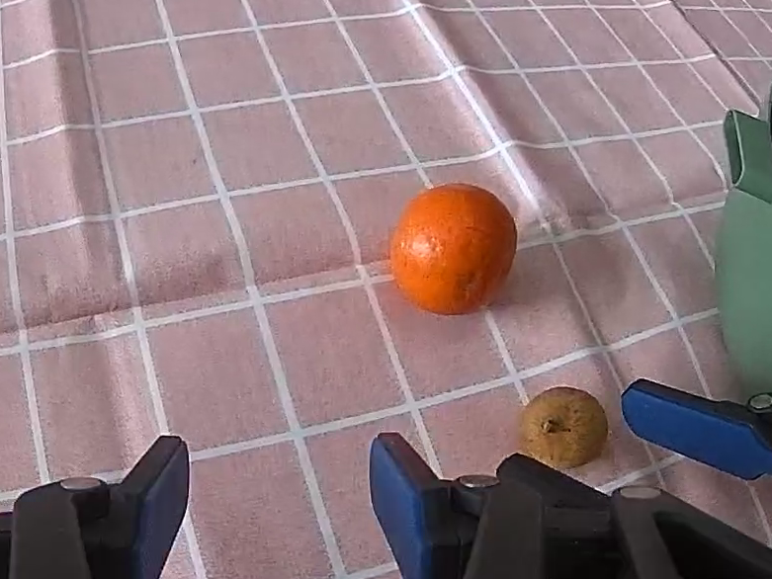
camera-frame move from the orange at (x=454, y=250) to the small brown fruit at (x=562, y=428): 32 mm to the right, 53 mm down and 13 mm back
The orange at (x=454, y=250), as compared with the green bowl at (x=758, y=270), is found further to the left in the image.
In this shot, the vertical image direction of the small brown fruit at (x=562, y=428) with respect to the green bowl at (x=758, y=270) is down.
